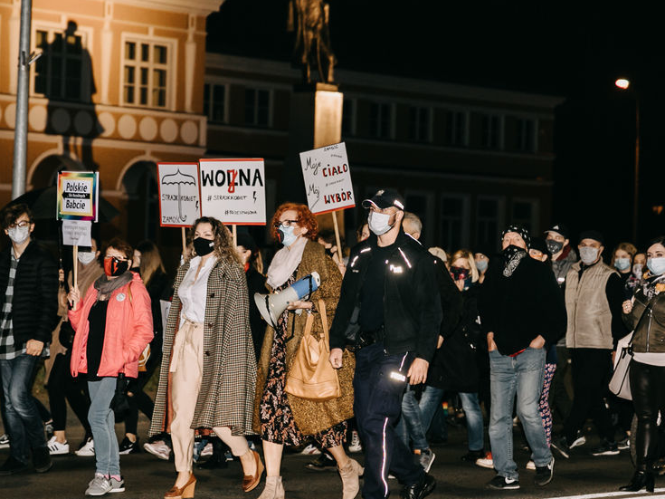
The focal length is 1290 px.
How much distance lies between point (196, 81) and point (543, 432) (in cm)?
3113

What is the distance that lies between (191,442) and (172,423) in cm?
21

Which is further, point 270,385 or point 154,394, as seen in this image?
point 154,394

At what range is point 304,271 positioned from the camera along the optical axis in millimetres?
8858

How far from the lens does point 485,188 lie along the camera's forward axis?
55.8m

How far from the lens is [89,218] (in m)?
12.0

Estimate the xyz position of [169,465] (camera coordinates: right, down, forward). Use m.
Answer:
(-1.37, 1.80, 10.79)

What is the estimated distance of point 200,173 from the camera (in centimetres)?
1220

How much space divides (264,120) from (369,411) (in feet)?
133

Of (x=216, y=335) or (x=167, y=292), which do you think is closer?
(x=216, y=335)

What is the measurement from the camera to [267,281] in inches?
359

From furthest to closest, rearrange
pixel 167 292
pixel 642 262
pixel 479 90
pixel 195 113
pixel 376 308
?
1. pixel 479 90
2. pixel 195 113
3. pixel 642 262
4. pixel 167 292
5. pixel 376 308

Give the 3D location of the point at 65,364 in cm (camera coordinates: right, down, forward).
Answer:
(-226, 97, 1088)

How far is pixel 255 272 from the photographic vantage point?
427 inches

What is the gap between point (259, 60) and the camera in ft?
156

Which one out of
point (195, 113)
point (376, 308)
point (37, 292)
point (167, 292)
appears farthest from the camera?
point (195, 113)

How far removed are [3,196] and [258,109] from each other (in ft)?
45.9

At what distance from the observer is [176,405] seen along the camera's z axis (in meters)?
8.98

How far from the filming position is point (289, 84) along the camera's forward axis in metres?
48.9

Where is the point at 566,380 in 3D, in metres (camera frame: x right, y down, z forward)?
(3.52, 1.97, 19.42)

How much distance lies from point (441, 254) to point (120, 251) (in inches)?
160

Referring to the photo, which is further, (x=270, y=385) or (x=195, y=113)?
(x=195, y=113)

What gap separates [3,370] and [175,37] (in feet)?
99.5
